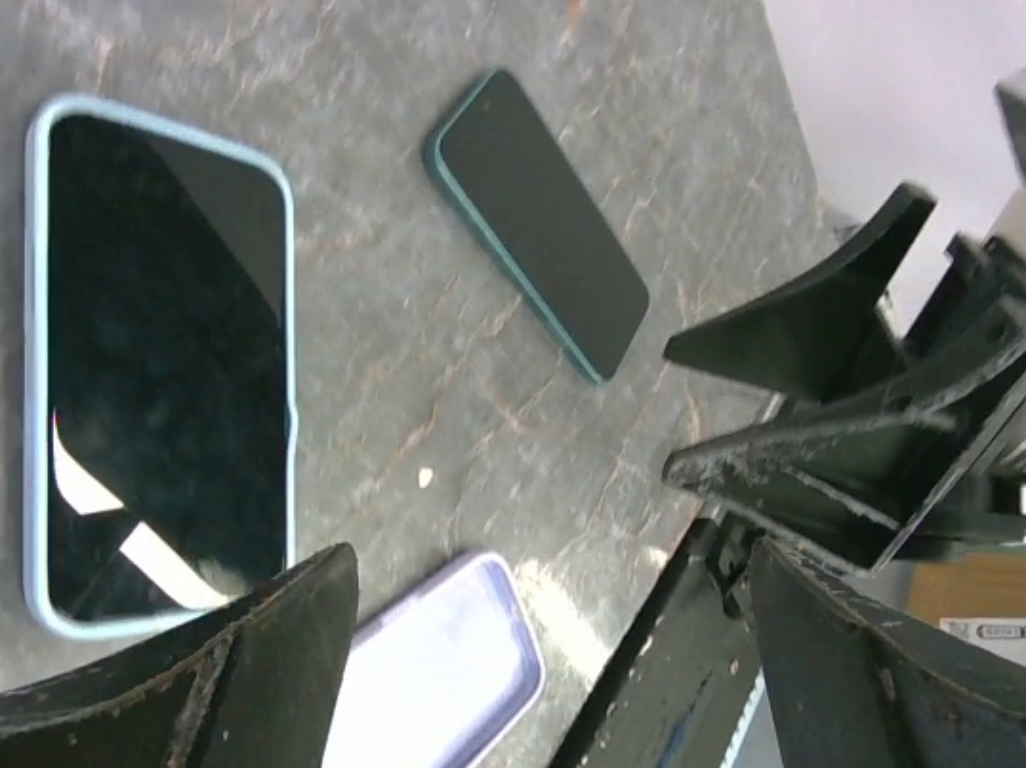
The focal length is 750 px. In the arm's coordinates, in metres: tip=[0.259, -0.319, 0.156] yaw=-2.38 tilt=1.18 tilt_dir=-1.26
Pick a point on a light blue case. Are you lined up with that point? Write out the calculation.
Light blue case: pixel (63, 105)
Where the gripper would land, going straight down: (256, 550)
Error right in the picture: about -0.063 m
Error up in the picture: about 0.122 m
Picture right, in the arm's axes = (cos(yaw), sin(yaw)) = (cos(-2.38), sin(-2.38)) = (-0.724, -0.690)
Picture up, in the arm's axes = (-sin(yaw), cos(yaw)) = (0.690, -0.724)
Move = error right * picture right + error up * picture up = -0.063 * (-0.724, -0.690) + 0.122 * (0.690, -0.724) = (0.130, -0.045) m
Goal = tip + move = (0.259, -0.319) + (0.130, -0.045) = (0.389, -0.364) m
Distance to move = sqrt(0.130^2 + (-0.045)^2) = 0.138 m
Lined up (within 0.02 m)? 0.138 >= 0.02, so no
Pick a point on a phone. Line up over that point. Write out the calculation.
Phone: pixel (161, 424)
Where the gripper would land, going straight down: (256, 550)
Error right in the picture: about -0.032 m
Error up in the picture: about 0.037 m
Picture right, in the arm's axes = (cos(yaw), sin(yaw)) = (cos(-2.38), sin(-2.38)) = (-0.724, -0.690)
Picture up, in the arm's axes = (-sin(yaw), cos(yaw)) = (0.690, -0.724)
Move = error right * picture right + error up * picture up = -0.032 * (-0.724, -0.690) + 0.037 * (0.690, -0.724) = (0.049, -0.005) m
Goal = tip + move = (0.259, -0.319) + (0.049, -0.005) = (0.308, -0.324) m
Distance to move = sqrt(0.049^2 + (-0.005)^2) = 0.049 m
Lined up to begin with (within 0.02 m)? 0.049 >= 0.02, so no
